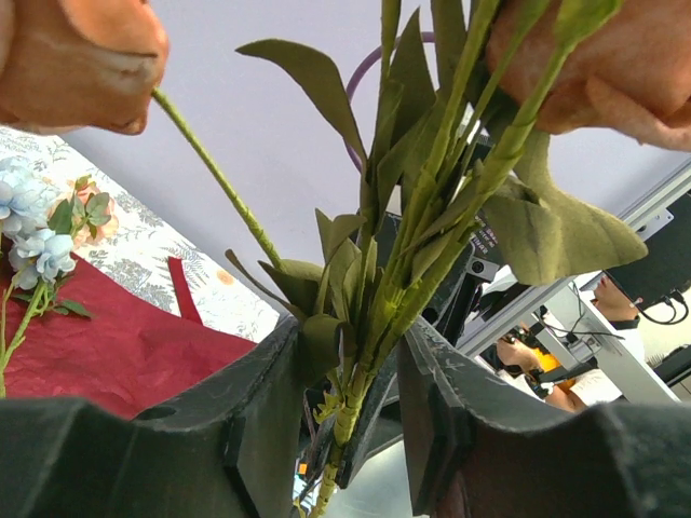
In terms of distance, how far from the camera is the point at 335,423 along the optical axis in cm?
16.0

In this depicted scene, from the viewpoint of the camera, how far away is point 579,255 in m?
0.093

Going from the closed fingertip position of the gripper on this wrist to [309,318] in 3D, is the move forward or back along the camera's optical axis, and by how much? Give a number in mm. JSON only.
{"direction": "back", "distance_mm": 19}

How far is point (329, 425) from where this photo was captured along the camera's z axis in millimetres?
163

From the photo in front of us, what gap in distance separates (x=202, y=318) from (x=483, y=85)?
686 mm

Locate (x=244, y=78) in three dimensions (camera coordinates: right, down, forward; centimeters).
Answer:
(-16.1, -28.9, 74.9)

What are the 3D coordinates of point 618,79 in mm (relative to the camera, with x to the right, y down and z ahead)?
(43, -28, 71)

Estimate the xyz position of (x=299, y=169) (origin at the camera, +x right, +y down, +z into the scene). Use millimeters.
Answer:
(-77, -152, 799)

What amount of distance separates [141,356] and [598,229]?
23.05 inches

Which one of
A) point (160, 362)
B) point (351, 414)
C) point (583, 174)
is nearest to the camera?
point (351, 414)

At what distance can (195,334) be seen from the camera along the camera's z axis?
0.623 meters

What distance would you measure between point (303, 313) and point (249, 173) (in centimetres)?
70.7

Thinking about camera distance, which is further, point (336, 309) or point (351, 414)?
point (351, 414)

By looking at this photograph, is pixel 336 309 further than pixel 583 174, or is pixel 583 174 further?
pixel 583 174

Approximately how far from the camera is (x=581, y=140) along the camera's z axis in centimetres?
75.6

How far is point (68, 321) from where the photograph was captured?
0.543 meters

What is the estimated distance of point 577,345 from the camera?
953mm

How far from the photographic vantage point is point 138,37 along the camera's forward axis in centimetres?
9.0

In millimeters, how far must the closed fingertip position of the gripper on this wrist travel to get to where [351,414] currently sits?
31

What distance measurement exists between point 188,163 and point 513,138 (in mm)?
800

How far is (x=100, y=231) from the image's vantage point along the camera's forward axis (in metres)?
0.690

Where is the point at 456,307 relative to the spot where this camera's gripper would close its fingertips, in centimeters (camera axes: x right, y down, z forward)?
(5.7, 0.5, 9.8)

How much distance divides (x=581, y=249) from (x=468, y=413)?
0.046 m

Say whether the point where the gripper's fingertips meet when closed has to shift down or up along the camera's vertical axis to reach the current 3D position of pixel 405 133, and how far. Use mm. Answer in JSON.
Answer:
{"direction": "up", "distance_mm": 50}

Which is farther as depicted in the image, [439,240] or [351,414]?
[351,414]

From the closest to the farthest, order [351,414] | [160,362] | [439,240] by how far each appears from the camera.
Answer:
[439,240] → [351,414] → [160,362]

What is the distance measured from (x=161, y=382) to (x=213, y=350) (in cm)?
7.6
